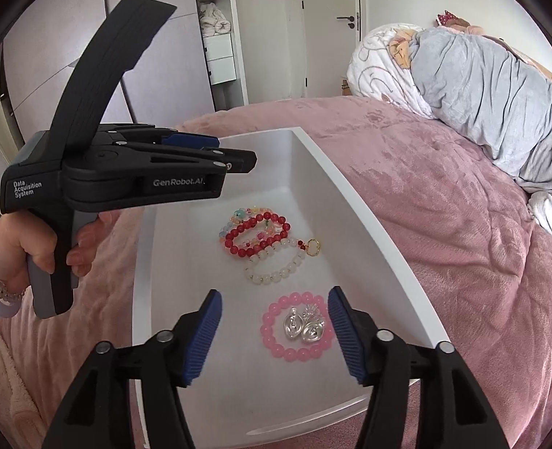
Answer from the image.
Pixel 271,183 sits 322 mm from the camera.
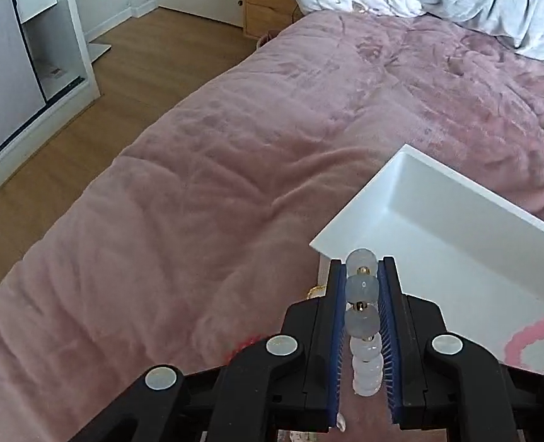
Pixel 422,348 sits 81 mm from the camera.
